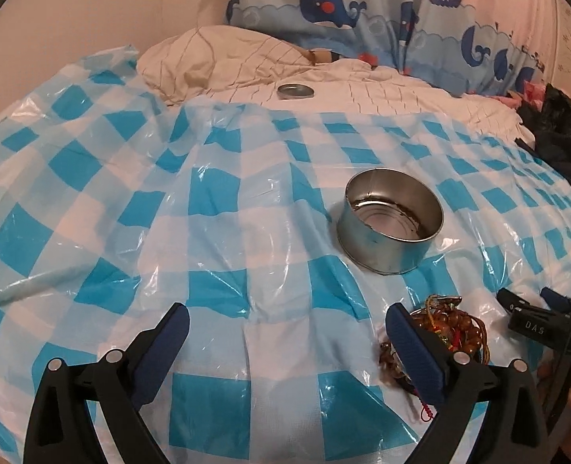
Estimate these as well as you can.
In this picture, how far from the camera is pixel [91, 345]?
Around 11.7 centimetres
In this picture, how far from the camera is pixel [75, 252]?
Around 16.0 centimetres
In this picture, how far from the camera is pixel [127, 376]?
Around 5.7 centimetres
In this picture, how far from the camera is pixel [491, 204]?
Around 25.8 centimetres
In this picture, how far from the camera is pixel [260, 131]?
Around 32.2 centimetres
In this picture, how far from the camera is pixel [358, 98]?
Around 59.3 centimetres
